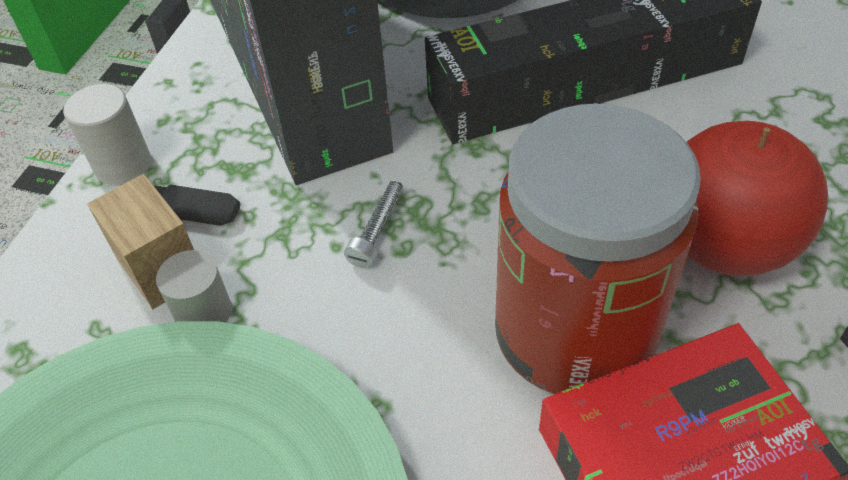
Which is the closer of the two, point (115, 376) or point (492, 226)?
point (115, 376)

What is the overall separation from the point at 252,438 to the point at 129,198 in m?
0.127

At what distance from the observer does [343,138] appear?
0.435 meters

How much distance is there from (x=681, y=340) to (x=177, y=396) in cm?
22.4

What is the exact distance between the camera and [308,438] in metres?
0.344

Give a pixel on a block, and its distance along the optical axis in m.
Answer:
(140, 232), 0.376 m

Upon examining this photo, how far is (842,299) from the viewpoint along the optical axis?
1.266ft

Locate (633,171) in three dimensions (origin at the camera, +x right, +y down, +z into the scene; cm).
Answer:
(7.3, -2.4, 29.2)

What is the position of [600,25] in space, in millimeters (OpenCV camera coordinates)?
(95, -115, 449)

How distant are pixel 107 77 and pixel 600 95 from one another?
1.741 meters

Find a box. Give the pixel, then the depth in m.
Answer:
[577,57], 0.442 m

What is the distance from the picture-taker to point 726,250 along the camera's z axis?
0.362 m

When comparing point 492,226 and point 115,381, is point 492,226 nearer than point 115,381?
No

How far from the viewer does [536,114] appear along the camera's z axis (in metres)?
0.464

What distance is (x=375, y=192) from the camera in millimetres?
441

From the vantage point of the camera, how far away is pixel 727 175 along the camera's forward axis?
1.164 feet

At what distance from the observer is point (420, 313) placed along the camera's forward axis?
0.392m

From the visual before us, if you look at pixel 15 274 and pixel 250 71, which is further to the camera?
pixel 250 71

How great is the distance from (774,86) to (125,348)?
0.375m
